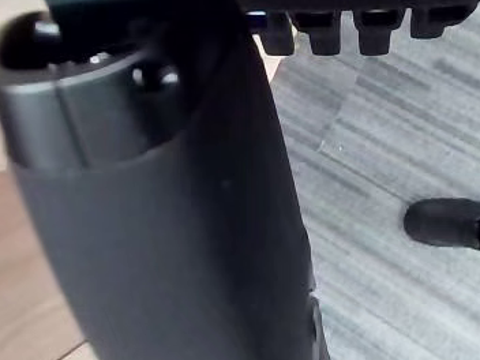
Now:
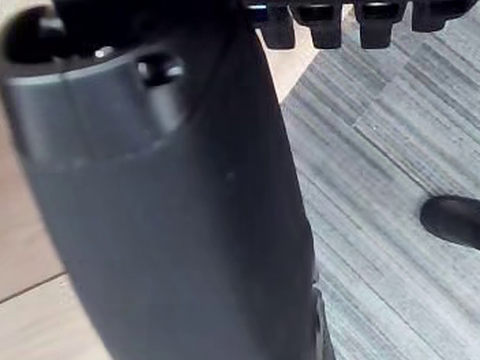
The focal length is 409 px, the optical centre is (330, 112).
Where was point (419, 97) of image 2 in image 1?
[377, 108]
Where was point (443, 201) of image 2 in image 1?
[423, 206]
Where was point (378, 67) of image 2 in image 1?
[331, 87]
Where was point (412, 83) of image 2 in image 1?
[367, 96]
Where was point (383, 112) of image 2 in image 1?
[346, 130]
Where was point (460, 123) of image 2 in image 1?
[421, 125]
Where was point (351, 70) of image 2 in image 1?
[305, 96]
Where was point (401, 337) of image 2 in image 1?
[413, 357]
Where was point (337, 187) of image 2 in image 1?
[316, 216]
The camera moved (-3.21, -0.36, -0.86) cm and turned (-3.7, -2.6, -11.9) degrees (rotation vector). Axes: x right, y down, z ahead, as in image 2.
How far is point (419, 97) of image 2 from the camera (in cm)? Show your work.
Match in image 1: (377, 108)
Lens distortion: small
With the camera's turn undone = (377, 108) rotated by (3.7, 2.6, 11.9) degrees = (398, 93)
Shift in x = 398 - 419 = -21 px
Pixels from centre = 398 - 330 = 68 px
Depth = (focal length × move right - pixels from centre × move ahead) / shift = (409 × (-3.21) - 68 × (-0.86)) / (-21) = (-1312.89 - (-58.48)) / (-21) = -1254.41 / (-21) = 59.7 cm
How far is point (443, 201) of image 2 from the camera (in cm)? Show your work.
Match in image 1: (423, 206)
Lens distortion: small
With the camera's turn undone = (423, 206) rotated by (3.7, 2.6, 11.9) degrees = (422, 198)
Shift in x = 422 - 443 = -21 px
Pixels from centre = 422 - 330 = 92 px
Depth = (focal length × move right - pixels from centre × move ahead) / shift = (409 × (-3.21) - 92 × (-0.86)) / (-21) = (-1312.89 - (-79.12)) / (-21) = -1233.77 / (-21) = 58.8 cm
